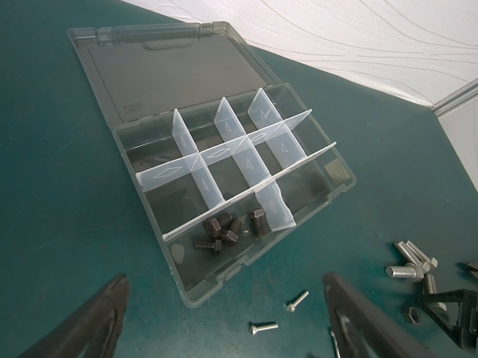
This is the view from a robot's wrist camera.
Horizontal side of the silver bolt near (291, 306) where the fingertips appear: left
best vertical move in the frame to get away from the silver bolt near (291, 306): up
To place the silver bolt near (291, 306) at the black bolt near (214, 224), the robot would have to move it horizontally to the left in the image.
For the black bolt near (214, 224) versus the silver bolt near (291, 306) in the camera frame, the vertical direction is up.
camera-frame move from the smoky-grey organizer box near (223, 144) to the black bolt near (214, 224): 0.5in left, 3.6in down and 0.5in back
